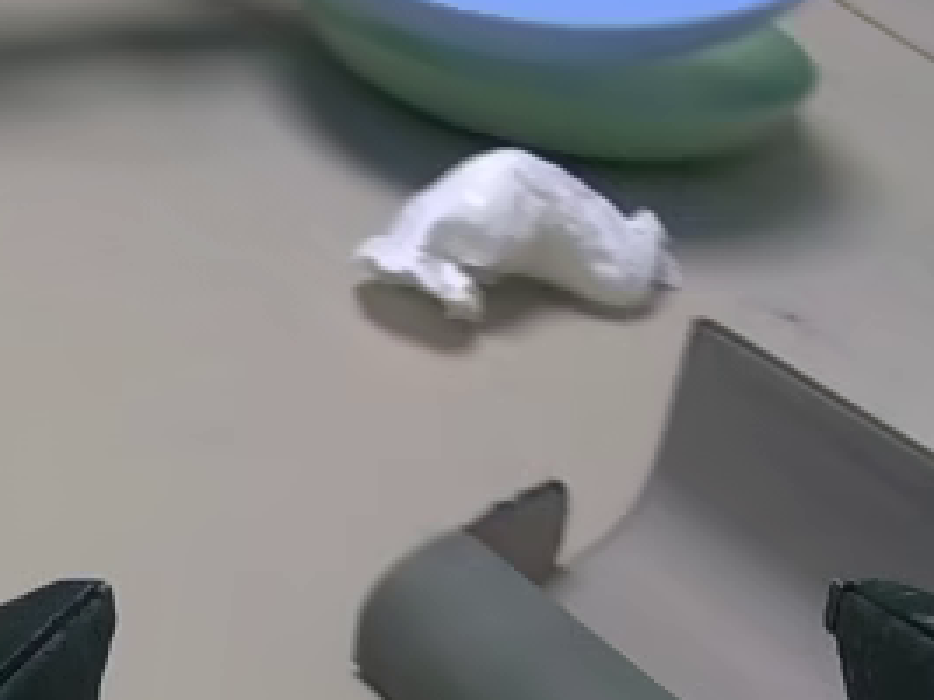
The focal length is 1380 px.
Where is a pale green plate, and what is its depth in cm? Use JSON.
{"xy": [708, 103], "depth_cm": 44.1}
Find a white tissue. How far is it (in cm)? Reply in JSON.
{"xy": [505, 215], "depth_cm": 34.5}
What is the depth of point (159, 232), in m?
0.368
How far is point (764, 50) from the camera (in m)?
0.495
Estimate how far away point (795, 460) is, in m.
0.262
